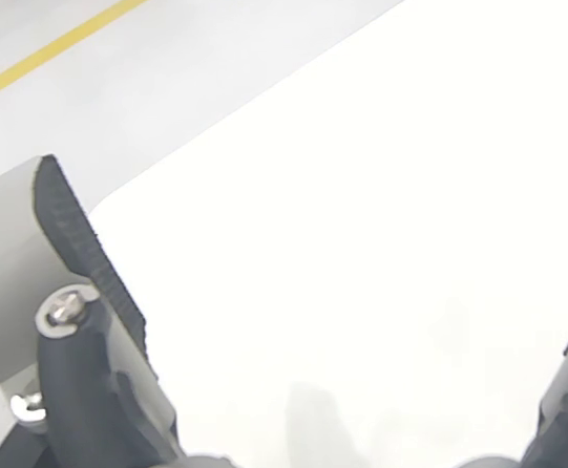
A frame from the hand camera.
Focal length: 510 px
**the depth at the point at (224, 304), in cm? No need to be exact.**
29

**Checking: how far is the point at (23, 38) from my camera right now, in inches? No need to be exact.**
68

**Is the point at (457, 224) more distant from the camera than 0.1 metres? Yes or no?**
Yes

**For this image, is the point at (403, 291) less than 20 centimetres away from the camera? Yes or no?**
No

